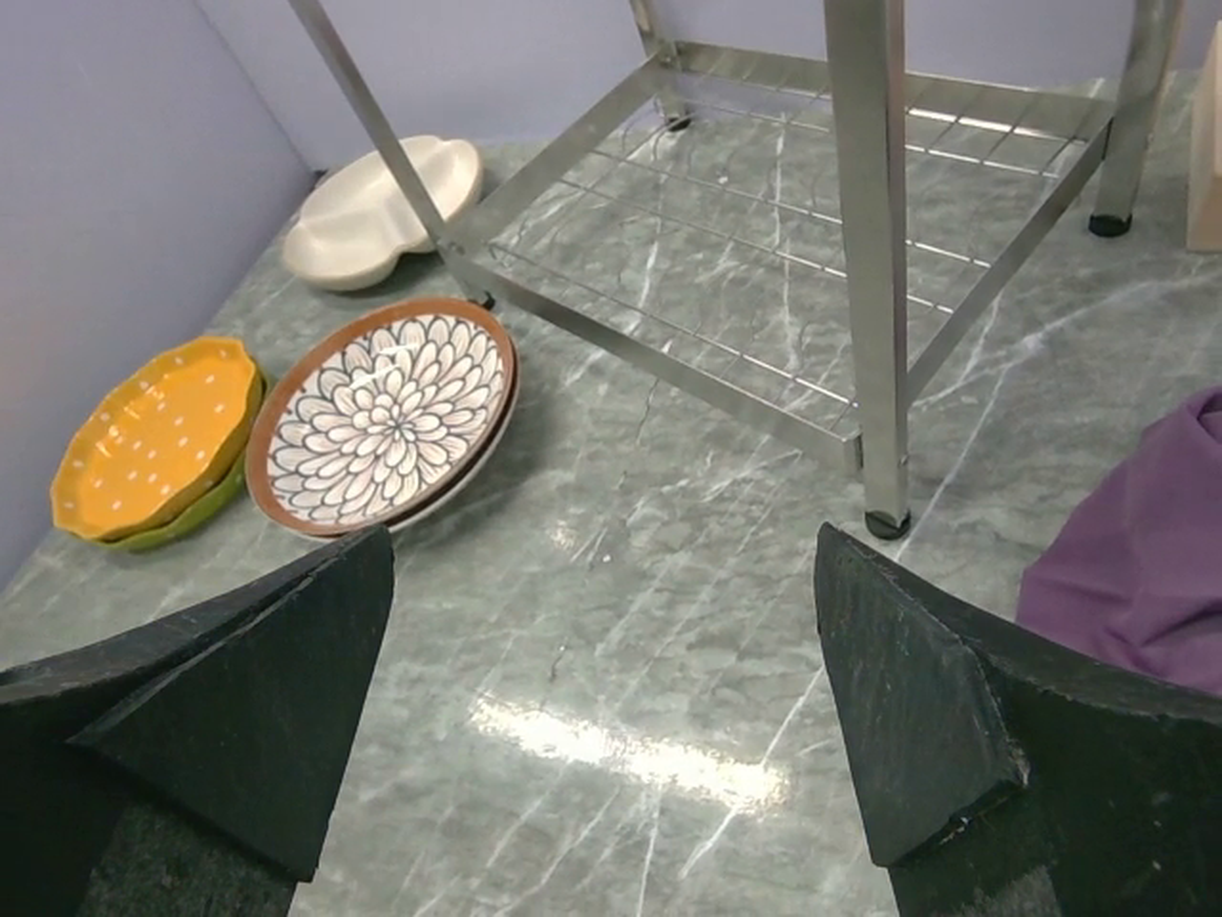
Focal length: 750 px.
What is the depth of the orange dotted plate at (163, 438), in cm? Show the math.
Physical size ≈ 19.5 cm
Opposite edges: (57, 526), (252, 363)
Apparent size = sqrt((252 - 57)^2 + (526 - 363)^2) = 254 px
Distance from the camera = focal length * physical size / apparent size = 750 * 19.5 / 254 = 57.6 cm
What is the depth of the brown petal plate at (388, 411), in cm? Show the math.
Physical size ≈ 20.5 cm
Opposite edges: (269, 517), (493, 318)
Apparent size = sqrt((493 - 269)^2 + (517 - 318)^2) = 300 px
Distance from the camera = focal length * physical size / apparent size = 750 * 20.5 / 300 = 51.2 cm
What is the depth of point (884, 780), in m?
0.105
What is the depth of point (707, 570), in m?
0.424
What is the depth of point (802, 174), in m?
0.601
